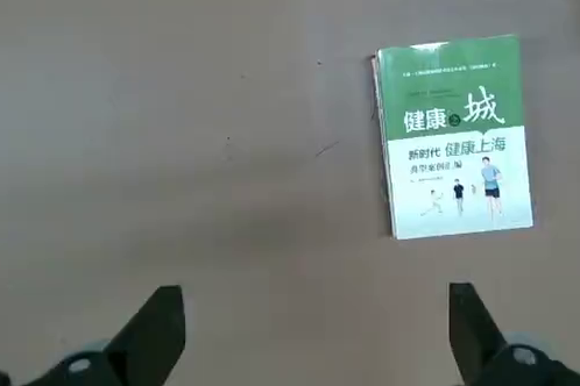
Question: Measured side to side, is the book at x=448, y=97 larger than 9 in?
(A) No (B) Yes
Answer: A

